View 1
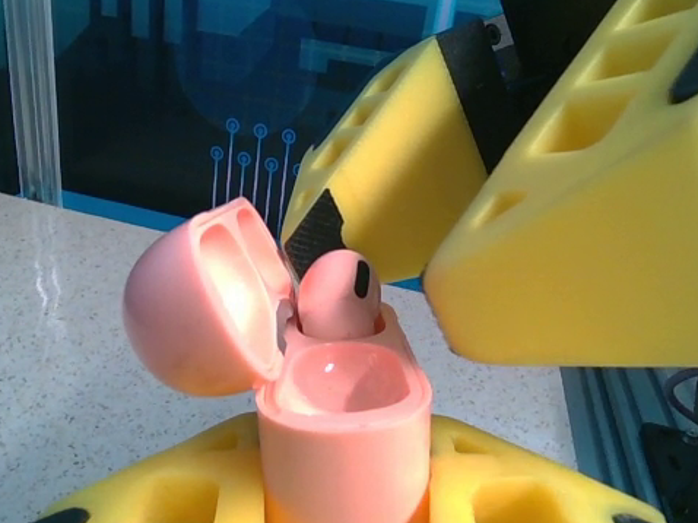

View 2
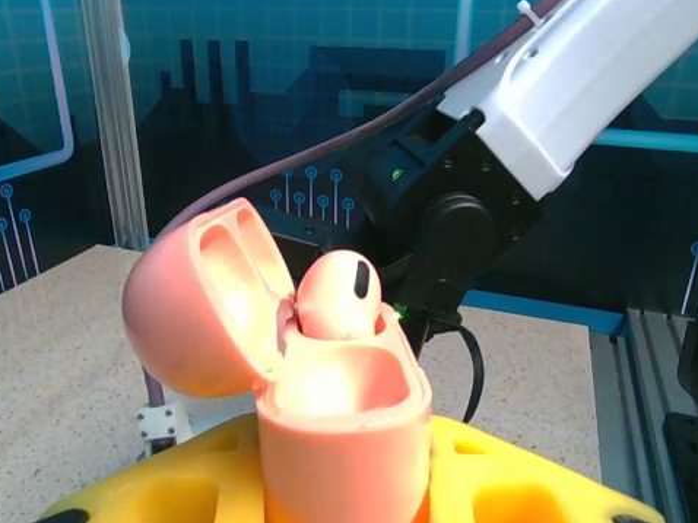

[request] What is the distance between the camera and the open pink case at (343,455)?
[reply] 60 millimeters.
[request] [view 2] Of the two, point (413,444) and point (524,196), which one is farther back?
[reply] Point (524,196).
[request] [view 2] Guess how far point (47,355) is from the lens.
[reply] 590 millimeters.
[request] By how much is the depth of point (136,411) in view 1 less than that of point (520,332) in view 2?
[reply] 239 millimeters.
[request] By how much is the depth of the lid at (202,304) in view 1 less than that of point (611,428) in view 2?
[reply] 463 millimeters.
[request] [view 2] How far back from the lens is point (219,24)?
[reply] 743 millimeters.
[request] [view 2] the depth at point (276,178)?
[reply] 804 millimeters.
